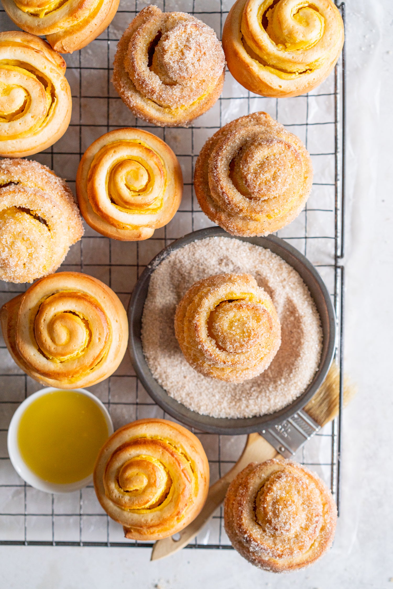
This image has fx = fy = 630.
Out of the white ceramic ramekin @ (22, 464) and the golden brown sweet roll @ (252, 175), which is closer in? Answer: The golden brown sweet roll.
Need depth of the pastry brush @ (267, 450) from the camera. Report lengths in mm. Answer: 481 millimetres.
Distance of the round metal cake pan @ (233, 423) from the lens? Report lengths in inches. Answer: 19 inches.
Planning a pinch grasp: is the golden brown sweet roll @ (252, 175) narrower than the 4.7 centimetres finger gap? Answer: No.
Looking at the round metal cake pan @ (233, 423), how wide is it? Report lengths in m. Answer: 0.15 metres.
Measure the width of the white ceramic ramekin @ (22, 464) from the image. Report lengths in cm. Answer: 8 centimetres.
